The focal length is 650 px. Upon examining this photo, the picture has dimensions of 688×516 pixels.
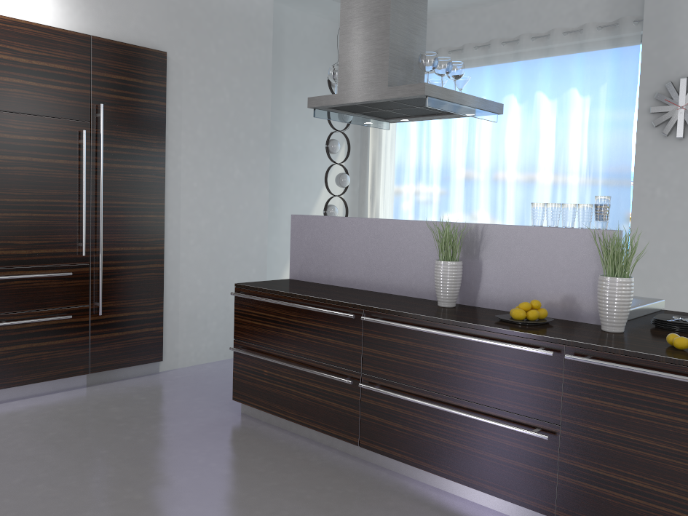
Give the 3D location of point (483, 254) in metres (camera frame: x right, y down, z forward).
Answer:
(0.74, -0.02, 3.44)

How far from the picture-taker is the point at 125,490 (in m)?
3.06

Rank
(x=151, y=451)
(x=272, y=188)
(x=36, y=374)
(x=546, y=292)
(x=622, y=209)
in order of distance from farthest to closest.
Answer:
1. (x=272, y=188)
2. (x=622, y=209)
3. (x=36, y=374)
4. (x=151, y=451)
5. (x=546, y=292)

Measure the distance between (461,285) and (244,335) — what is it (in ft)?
4.71

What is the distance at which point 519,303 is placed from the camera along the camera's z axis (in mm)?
3306

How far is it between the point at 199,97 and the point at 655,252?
4.07m

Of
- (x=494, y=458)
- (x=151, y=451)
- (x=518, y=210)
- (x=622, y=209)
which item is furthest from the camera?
(x=518, y=210)

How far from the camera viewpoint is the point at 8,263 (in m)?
4.21

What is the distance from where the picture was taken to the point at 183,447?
362 cm

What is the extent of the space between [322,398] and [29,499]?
1.51 meters

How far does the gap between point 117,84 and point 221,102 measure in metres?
0.96

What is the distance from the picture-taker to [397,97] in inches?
152

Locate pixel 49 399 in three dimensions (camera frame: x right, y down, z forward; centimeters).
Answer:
(-199, 96, 439)

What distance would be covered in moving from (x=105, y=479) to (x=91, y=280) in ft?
6.01

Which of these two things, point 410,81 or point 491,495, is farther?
point 410,81

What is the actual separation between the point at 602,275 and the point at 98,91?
3557 millimetres

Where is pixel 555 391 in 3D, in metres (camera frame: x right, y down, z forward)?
(0.88, 0.55, 2.69)

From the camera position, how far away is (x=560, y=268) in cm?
315

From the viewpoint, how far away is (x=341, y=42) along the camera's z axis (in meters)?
4.16

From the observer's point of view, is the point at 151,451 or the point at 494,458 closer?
the point at 494,458

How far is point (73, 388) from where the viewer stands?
15.3 ft

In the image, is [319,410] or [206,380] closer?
[319,410]

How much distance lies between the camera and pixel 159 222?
4.99 meters
